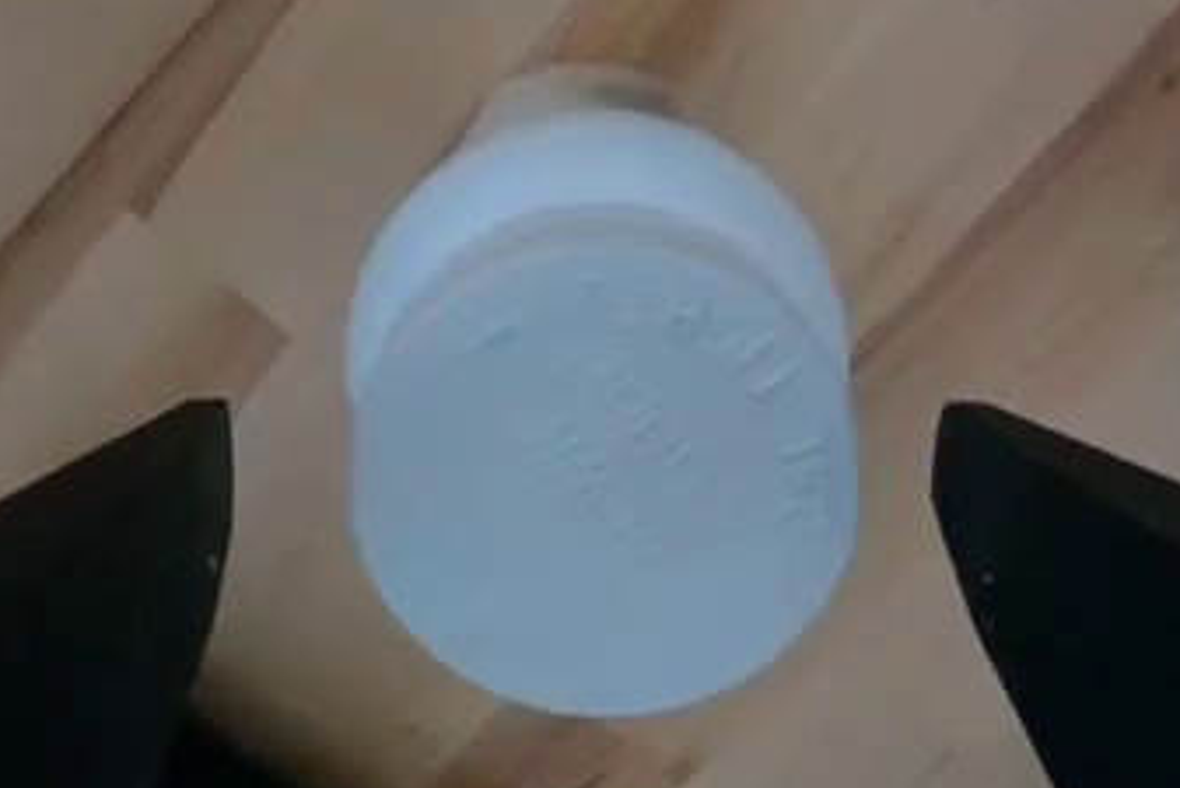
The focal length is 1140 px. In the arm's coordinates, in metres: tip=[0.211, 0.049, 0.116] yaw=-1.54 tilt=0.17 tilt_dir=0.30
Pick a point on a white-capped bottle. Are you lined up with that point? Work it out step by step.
White-capped bottle: at (600, 415)
Spot straight below the gripper: (606, 462)
Offset right in the picture ≈ -0.001 m
Offset up in the picture ≈ 0.005 m
Picture right, in the arm's axes = (cos(yaw), sin(yaw)) = (cos(-1.54), sin(-1.54)) = (0.031, -1.000)
Picture up, in the arm's axes = (-sin(yaw), cos(yaw)) = (1.000, 0.031)
Move = offset right * picture right + offset up * picture up = -0.001 * (0.031, -1.000) + 0.005 * (1.000, 0.031) = (0.005, 0.001) m
Goal = tip + move = (0.211, 0.049) + (0.005, 0.001) = (0.216, 0.050) m
Length of the move = sqrt(0.005^2 + 0.001^2) = 0.005 m
Lined up (within 0.02 m)? 0.005 < 0.02, so yes
